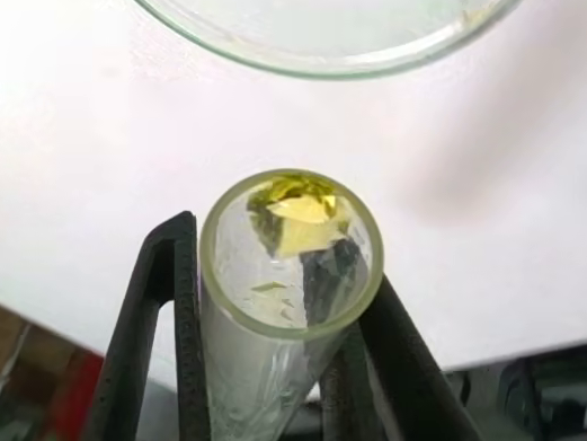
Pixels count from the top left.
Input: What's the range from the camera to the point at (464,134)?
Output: 22.5cm
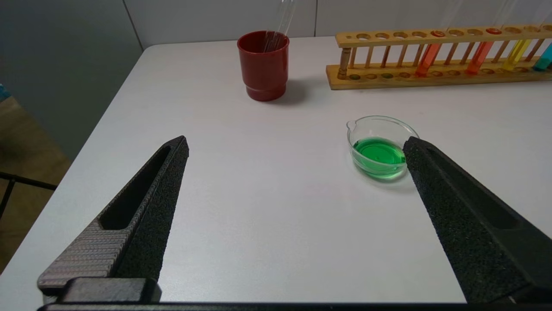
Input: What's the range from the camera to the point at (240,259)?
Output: 28.8cm
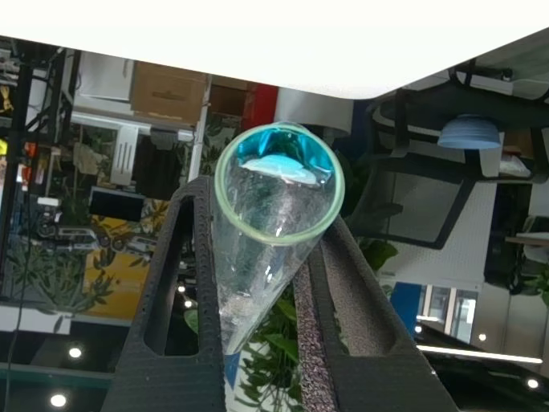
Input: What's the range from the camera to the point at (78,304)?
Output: 366.5cm
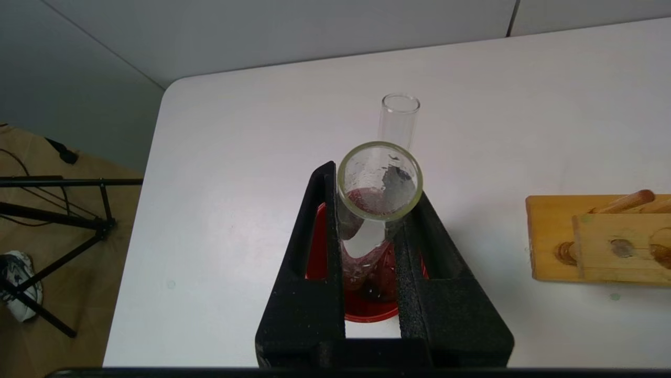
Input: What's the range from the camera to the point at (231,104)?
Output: 39.2cm
